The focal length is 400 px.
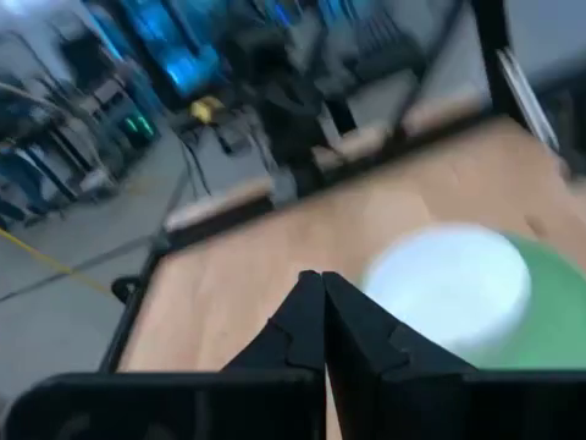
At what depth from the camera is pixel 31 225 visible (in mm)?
4720

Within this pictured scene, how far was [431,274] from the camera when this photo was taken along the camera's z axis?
433 mm

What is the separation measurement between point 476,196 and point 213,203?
0.573 metres

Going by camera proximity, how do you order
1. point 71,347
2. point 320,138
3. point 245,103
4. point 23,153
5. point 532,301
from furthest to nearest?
point 23,153 > point 71,347 > point 320,138 > point 245,103 > point 532,301

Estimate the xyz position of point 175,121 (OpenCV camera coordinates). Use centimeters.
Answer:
(-36.4, -30.3, 121.5)

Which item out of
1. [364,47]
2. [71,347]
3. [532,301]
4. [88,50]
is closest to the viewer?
[532,301]

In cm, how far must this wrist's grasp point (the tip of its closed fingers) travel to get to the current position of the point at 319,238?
55.6

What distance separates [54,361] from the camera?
7.456 feet

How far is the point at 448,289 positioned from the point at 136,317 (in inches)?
22.13

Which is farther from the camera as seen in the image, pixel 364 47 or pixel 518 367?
pixel 364 47

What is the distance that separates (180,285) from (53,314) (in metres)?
2.536

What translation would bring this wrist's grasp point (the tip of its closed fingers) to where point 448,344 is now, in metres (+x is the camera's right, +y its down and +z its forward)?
(0.129, 0.089, 0.239)

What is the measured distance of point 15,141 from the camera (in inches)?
162.52

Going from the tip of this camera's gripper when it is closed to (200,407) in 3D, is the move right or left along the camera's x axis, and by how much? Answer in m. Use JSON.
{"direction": "left", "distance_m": 0.017}

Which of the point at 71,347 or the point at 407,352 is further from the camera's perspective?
the point at 71,347

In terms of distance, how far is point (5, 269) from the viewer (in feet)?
12.829

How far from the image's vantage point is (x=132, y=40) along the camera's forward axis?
3.553 feet

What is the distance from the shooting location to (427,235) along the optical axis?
0.456 meters

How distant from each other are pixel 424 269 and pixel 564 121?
1.587 feet

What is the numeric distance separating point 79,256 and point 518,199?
355.6cm

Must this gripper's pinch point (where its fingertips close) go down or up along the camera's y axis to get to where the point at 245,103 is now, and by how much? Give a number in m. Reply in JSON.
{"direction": "up", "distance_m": 0.154}

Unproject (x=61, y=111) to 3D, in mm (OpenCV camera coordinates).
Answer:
(-2551, -1191, 4299)

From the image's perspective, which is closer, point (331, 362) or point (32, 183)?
point (331, 362)

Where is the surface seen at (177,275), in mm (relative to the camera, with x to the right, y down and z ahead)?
(-227, 110, 774)

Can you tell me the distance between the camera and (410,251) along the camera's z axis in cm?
45.1

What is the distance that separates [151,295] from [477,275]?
59.0cm

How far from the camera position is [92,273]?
117.69 inches
